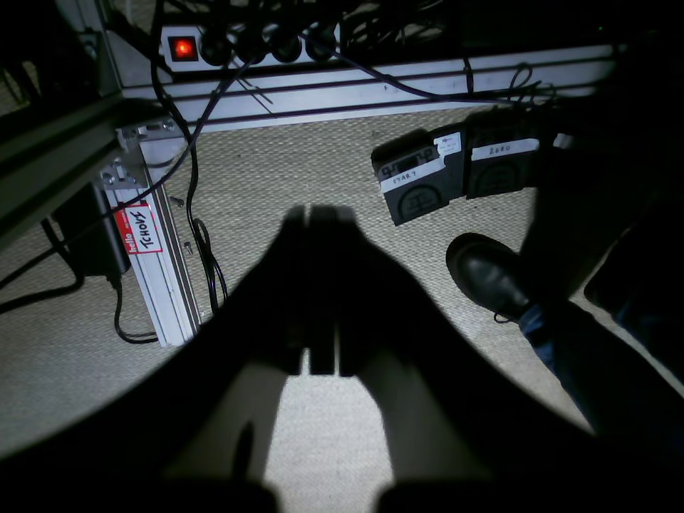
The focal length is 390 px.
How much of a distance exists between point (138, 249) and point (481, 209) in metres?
0.573

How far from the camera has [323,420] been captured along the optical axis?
960 millimetres

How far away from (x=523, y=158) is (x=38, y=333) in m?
0.915

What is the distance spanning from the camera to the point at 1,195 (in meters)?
0.245

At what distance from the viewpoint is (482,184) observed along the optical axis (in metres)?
0.628

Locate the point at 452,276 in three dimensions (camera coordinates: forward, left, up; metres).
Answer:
(0.750, -0.209, -0.037)

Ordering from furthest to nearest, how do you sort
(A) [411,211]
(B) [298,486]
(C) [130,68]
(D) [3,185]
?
1. (B) [298,486]
2. (A) [411,211]
3. (C) [130,68]
4. (D) [3,185]

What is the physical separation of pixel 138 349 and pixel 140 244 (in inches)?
12.82

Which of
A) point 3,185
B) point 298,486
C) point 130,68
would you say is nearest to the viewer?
point 3,185

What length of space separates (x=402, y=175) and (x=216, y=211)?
0.977 ft

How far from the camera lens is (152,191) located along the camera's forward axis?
52.7cm

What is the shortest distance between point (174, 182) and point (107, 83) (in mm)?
166

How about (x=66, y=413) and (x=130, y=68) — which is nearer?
(x=130, y=68)

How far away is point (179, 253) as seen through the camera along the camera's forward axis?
0.623 metres

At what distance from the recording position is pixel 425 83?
503mm

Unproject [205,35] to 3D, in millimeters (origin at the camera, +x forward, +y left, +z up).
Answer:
(454, 161, 261)

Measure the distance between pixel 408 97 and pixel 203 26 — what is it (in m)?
0.263

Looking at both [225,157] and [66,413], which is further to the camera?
[66,413]

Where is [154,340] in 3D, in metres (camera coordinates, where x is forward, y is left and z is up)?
(0.755, 0.367, -0.164)

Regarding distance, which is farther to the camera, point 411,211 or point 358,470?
point 358,470

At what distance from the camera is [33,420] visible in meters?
0.825

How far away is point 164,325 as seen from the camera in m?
0.642

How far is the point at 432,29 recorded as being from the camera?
487 millimetres
